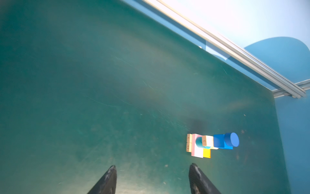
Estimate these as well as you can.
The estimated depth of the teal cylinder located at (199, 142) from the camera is 30 centimetres.
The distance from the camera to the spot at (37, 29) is 26 centimetres.
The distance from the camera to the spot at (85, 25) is 31 centimetres.
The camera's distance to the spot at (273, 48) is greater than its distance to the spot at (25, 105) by 22 centimetres.
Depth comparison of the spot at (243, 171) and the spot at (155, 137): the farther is the spot at (243, 171).
